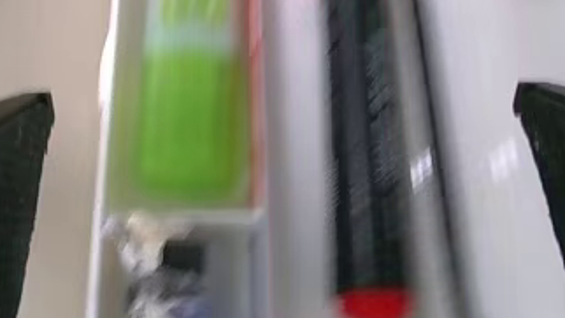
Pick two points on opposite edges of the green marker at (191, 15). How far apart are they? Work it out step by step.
Real size ~ 2.2 cm
Opposite edges: (148, 15), (234, 15)
Apparent size = 234 - 148 = 86 px
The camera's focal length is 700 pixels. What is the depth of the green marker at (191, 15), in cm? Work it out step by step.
Depth = focal length * real size / apparent size = 700 * 2.2 / 86 = 17.9 cm
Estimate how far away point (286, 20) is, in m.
0.198
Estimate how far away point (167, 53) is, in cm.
17.3
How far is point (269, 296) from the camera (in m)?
0.160
